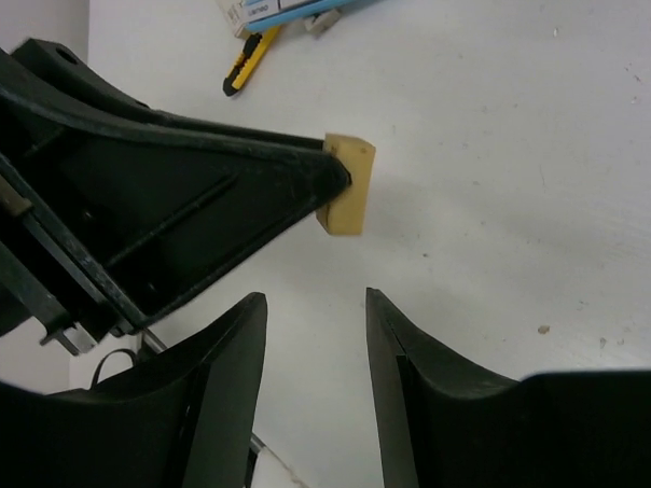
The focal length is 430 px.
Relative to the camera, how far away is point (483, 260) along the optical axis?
0.712ft

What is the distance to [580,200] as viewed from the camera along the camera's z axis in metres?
0.185

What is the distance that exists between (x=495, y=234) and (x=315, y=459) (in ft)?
0.725

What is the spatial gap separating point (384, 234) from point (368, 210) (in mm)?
18

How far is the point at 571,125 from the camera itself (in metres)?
0.183

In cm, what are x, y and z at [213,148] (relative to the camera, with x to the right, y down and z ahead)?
(-3.4, -2.9, 13.0)

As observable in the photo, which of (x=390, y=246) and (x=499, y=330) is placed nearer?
(x=499, y=330)

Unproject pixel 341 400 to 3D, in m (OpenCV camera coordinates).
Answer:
(0.011, 0.109, 0.295)

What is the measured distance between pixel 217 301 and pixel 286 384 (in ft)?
0.323

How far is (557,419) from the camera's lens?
3.1cm

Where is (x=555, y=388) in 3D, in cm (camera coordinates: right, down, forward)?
(1.8, 1.1, 3.2)

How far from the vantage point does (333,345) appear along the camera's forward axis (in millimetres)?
293

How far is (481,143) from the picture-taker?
210 millimetres

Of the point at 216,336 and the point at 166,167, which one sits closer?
the point at 216,336

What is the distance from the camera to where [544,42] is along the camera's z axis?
18.6cm

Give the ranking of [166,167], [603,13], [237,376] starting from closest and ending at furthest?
[237,376], [166,167], [603,13]

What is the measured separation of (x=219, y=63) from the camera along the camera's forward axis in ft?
1.088

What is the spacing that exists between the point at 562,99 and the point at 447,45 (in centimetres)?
6.3

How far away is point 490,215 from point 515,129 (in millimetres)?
42

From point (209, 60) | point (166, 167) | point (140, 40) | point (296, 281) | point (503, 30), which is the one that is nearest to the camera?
point (166, 167)

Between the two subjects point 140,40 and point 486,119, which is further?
point 140,40

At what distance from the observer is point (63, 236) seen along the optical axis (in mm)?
123

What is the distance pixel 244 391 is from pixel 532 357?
0.161 meters
